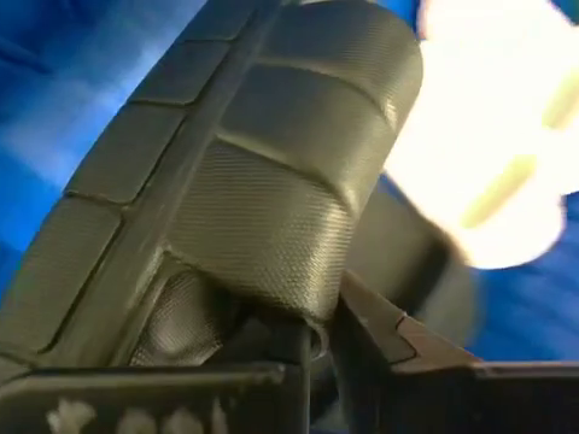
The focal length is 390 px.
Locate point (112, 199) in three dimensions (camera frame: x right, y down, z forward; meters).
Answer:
(-0.037, -0.004, 0.083)

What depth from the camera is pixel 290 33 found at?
9.5 centimetres

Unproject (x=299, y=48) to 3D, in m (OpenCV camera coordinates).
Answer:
(0.002, -0.040, 0.093)

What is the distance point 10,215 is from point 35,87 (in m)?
0.069

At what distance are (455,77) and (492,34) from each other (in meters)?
0.045

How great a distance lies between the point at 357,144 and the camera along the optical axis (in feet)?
0.278

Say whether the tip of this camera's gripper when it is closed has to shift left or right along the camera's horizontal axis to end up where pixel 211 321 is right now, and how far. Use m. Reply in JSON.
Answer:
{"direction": "left", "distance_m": 0.026}

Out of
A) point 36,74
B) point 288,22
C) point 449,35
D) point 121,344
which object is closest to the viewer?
point 121,344

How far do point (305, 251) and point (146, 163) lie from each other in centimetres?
4.0

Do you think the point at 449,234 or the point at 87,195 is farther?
the point at 449,234

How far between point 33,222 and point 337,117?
202mm

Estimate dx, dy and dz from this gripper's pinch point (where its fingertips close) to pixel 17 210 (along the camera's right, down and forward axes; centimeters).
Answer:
(-15.7, -2.1, 10.1)

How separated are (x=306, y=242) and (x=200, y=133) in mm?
34

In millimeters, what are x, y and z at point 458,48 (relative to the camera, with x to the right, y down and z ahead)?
(125, -124, 288)

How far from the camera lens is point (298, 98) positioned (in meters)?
0.087

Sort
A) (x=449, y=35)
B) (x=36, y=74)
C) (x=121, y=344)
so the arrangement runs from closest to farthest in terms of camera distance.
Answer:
(x=121, y=344)
(x=36, y=74)
(x=449, y=35)

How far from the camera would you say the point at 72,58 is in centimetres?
20.5

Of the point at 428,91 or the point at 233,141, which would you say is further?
the point at 428,91

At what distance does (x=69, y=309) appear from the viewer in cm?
7.5

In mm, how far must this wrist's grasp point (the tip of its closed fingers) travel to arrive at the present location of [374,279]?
201

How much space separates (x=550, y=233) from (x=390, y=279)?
0.152 metres

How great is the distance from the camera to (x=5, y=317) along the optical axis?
0.255 ft

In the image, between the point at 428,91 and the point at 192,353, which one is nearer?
the point at 192,353

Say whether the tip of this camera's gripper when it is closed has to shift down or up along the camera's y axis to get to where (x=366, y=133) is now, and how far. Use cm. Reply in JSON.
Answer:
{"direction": "up", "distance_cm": 3.6}

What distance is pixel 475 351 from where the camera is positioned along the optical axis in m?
0.357

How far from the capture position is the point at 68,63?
8.07 inches

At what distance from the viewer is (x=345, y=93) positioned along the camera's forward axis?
0.088m
